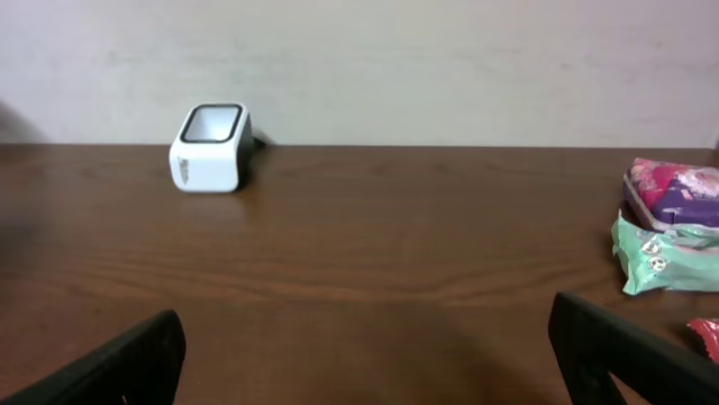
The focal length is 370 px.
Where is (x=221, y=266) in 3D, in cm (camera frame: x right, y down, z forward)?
(-13.4, 6.5, 36.2)

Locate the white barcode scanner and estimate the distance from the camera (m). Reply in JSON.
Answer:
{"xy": [210, 146], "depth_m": 0.457}

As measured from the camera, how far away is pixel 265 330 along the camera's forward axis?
29.6 cm

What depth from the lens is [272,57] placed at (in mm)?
542

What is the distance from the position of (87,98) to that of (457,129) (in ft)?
1.981

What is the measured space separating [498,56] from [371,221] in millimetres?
318

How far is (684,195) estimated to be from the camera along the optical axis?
1.186 feet

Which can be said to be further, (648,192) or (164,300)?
(648,192)

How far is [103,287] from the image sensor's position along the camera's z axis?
0.339m

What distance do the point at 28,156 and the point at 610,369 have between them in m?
0.791

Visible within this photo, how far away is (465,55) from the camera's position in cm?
53.0

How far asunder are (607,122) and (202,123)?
0.612 meters

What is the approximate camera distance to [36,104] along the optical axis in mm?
596

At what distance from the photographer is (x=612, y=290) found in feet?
1.079

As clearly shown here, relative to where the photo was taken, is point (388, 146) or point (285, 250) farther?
point (388, 146)

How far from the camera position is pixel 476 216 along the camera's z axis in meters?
0.435

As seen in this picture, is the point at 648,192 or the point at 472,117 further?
the point at 472,117

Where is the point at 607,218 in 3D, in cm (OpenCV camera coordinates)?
(29.7, 2.1, 42.7)
